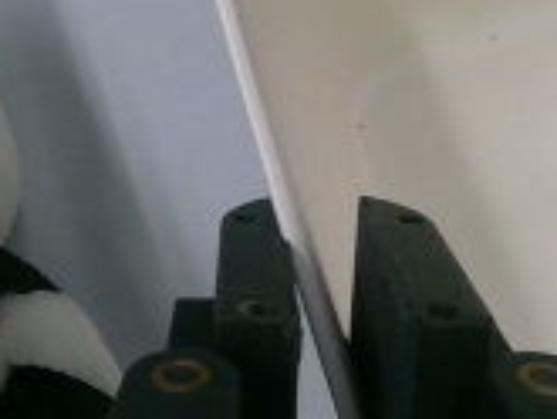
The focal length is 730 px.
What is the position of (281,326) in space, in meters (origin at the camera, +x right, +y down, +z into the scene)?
(0.000, 0.012, 0.078)

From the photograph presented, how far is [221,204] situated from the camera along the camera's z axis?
24.0cm

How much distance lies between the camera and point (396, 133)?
22.1 centimetres

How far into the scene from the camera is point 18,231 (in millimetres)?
246

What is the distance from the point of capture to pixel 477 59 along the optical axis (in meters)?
0.222

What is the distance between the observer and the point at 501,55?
0.730 ft

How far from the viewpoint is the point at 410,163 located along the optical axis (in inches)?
8.67

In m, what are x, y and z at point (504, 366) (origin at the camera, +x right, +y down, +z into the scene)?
(0.022, 0.015, 0.072)

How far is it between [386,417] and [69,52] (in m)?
0.206

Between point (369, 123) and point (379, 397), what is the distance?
0.469ft

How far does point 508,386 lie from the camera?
6.9cm

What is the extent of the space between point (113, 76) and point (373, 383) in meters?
0.188

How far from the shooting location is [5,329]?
16.6 cm

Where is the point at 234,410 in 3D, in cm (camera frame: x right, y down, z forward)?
(-0.4, 1.8, 6.7)

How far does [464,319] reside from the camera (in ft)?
0.245
